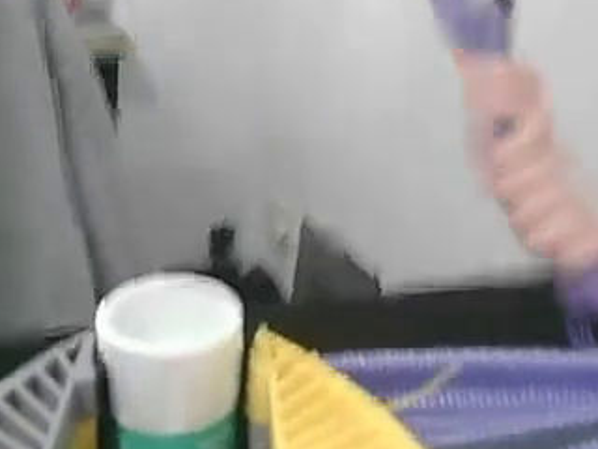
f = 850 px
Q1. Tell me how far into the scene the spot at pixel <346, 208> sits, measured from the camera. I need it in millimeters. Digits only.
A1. 1636

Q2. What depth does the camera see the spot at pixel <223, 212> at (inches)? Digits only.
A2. 81.2

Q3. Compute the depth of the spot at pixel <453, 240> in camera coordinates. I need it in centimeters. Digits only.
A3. 132.9

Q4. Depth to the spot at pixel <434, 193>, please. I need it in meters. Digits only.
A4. 1.364

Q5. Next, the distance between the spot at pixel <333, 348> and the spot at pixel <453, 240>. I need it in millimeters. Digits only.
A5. 851

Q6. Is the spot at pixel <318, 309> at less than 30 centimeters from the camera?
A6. no

